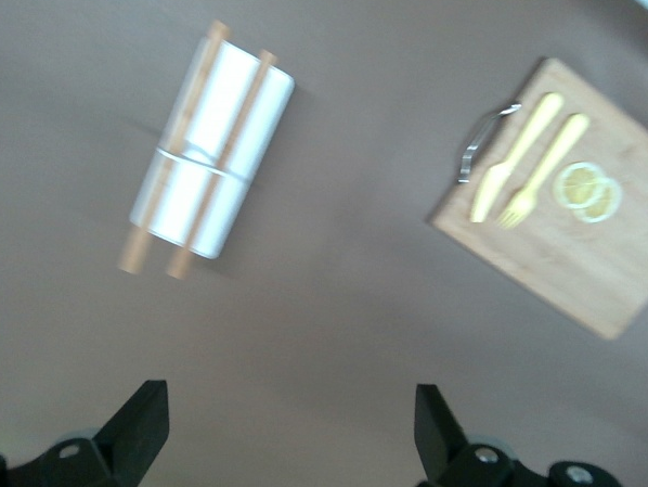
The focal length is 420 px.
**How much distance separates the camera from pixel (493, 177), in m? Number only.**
0.526

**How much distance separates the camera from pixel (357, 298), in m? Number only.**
0.569

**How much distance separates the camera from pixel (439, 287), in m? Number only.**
0.576

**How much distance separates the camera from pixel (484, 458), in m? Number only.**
0.102

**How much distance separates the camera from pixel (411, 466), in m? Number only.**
0.653

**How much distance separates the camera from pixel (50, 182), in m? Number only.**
0.493

